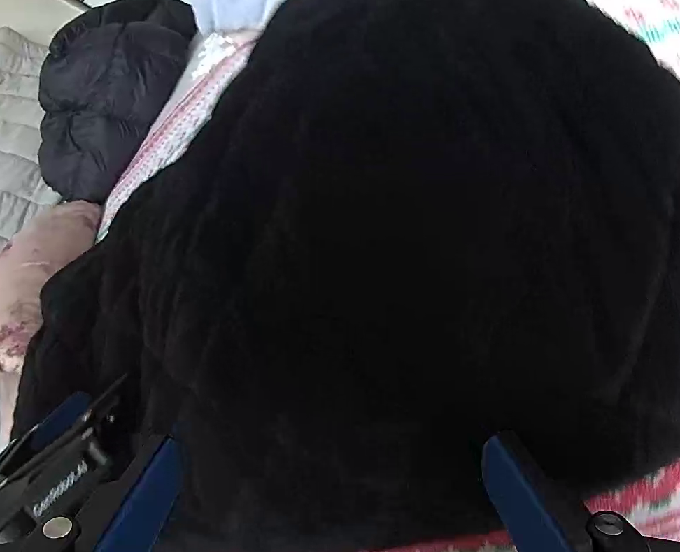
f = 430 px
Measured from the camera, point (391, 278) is 15 centimetres away.
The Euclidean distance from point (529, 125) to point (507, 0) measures 6 centimetres.
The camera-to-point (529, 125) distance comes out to 12 centimetres.
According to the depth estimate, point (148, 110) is 71 centimetres from the camera.
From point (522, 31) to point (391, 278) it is 11 centimetres.
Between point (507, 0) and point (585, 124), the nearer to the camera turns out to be point (585, 124).
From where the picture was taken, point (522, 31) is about 13 centimetres away.
